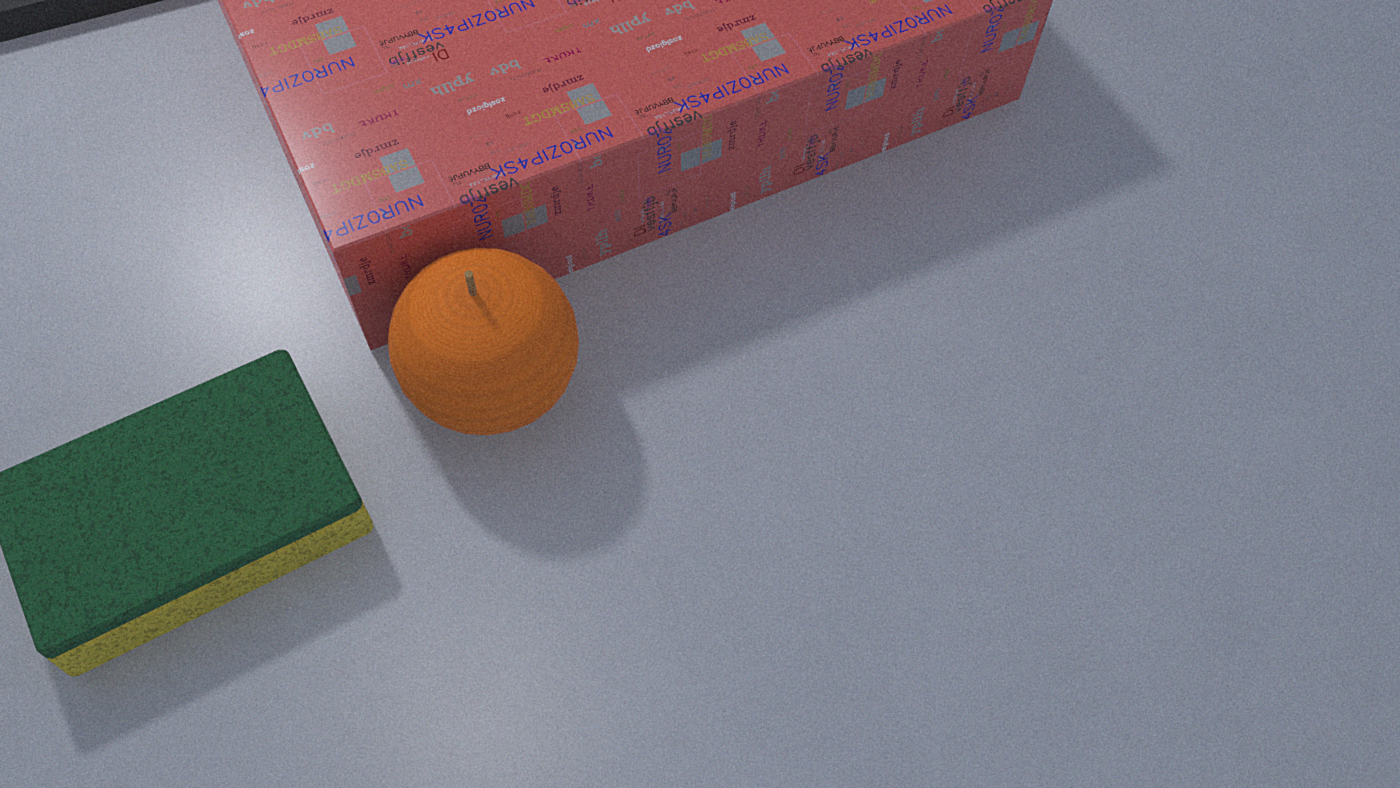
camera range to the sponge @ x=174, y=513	15 inches
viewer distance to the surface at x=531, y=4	18 inches
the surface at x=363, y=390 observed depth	17 inches
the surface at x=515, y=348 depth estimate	15 inches
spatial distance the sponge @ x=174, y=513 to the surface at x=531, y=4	8 inches
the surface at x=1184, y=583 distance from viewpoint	16 inches
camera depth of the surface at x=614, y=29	17 inches
